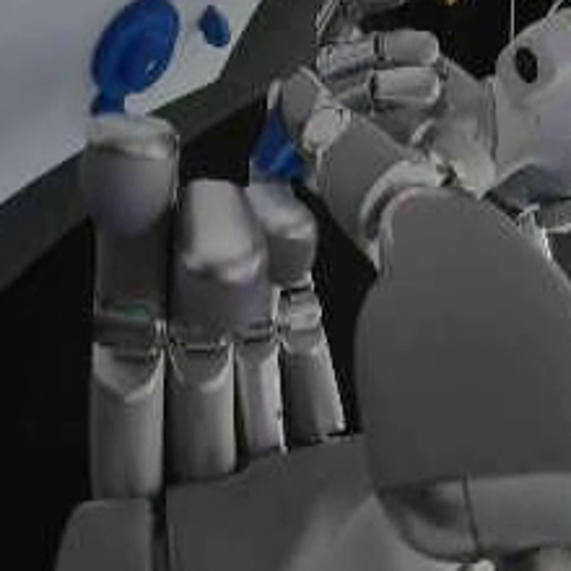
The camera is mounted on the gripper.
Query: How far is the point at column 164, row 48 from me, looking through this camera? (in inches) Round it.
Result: 8 inches
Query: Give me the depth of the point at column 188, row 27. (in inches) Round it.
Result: 9 inches
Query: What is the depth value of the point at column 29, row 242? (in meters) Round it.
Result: 0.27 meters
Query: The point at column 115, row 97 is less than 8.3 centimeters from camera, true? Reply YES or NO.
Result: NO
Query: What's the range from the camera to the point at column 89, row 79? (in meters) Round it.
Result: 0.18 meters
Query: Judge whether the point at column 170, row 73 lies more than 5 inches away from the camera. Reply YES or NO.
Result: YES
